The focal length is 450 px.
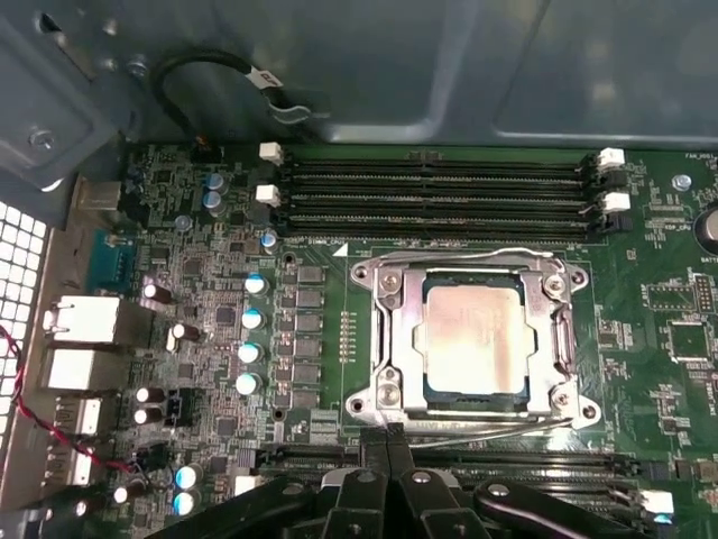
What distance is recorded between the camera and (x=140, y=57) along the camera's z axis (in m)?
0.157

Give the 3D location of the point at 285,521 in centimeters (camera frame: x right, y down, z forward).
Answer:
(-1.6, 5.5, 9.8)

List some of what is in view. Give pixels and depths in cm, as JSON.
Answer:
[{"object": "slipped locking lever", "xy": [484, 437], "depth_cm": 17.6}, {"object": "cpu cover", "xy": [410, 344], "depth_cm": 18.1}]

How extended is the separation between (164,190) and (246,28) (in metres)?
0.090

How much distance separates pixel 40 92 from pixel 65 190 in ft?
0.167

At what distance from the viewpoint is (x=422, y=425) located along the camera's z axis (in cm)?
17.8

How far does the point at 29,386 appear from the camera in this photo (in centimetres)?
15.5

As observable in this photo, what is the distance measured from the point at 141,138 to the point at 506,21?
166 millimetres

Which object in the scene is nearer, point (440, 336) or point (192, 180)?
point (440, 336)

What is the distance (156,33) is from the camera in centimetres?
14.9

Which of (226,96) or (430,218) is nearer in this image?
(226,96)

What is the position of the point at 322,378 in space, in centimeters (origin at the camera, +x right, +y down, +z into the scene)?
(-1.4, 4.3, 18.5)

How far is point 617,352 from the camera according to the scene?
7.29 inches

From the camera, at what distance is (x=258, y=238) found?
0.198 metres

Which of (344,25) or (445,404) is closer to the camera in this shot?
(344,25)

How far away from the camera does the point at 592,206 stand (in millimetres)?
189

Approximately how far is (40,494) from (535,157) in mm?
244

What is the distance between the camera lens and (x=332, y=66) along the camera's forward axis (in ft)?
0.547
